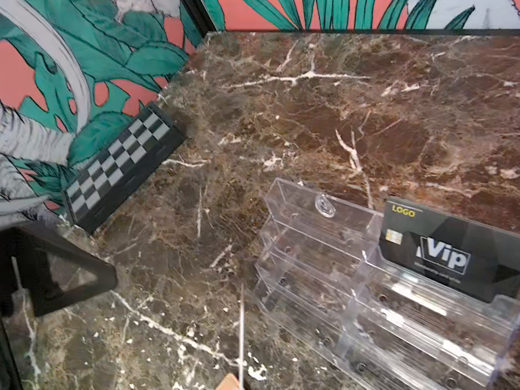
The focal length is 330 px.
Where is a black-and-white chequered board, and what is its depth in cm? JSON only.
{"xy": [125, 167], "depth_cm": 58.2}
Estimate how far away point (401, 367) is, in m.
0.280
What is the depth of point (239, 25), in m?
0.735
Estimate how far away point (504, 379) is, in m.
0.246
